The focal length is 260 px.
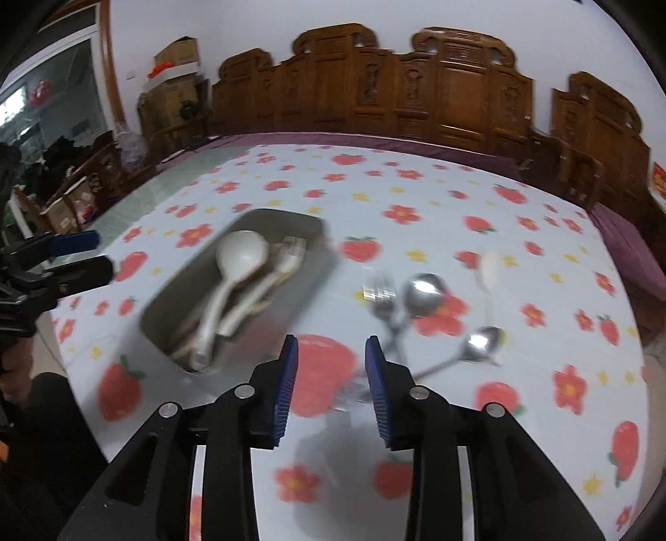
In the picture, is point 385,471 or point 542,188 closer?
point 385,471

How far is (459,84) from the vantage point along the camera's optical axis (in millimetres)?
819

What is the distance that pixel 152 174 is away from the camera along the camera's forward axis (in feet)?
4.54

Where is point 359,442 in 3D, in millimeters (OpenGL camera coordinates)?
(22, -123, -167)

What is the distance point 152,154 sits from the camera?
134.2 cm

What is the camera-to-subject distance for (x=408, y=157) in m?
0.57

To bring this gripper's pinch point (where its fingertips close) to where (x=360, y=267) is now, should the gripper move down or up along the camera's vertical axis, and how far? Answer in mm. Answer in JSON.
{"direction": "up", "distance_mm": 52}

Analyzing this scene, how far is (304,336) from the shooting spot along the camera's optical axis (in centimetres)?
23.9

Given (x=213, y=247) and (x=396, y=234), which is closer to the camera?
(x=213, y=247)

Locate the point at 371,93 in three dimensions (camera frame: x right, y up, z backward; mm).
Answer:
(206, 957, -1041)

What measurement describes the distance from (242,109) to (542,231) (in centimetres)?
183.9

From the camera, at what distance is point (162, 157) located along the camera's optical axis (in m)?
1.40

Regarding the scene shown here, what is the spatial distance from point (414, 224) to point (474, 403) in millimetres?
261

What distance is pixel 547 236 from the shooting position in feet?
1.05

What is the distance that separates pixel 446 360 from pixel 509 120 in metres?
1.22

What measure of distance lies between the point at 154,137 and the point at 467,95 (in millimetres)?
1927

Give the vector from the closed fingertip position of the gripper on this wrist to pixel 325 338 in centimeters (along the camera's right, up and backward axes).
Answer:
(-0.7, -1.8, -10.7)

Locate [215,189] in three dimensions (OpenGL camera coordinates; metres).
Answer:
(-0.267, 0.210, -0.524)

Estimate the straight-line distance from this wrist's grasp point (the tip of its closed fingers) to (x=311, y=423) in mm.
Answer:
93

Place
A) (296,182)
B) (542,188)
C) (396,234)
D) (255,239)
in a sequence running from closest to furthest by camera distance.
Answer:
(255,239) → (396,234) → (296,182) → (542,188)

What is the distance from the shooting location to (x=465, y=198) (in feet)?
1.35

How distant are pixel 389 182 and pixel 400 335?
1.106 feet

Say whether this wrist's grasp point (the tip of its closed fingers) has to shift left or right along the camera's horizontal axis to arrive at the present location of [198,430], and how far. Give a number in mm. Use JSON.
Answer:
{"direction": "left", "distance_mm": 43}

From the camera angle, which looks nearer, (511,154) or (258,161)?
(258,161)

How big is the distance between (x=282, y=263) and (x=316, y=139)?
3.447ft

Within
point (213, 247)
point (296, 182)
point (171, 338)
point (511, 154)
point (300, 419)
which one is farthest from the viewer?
point (511, 154)

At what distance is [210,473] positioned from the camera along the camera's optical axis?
4.4 centimetres
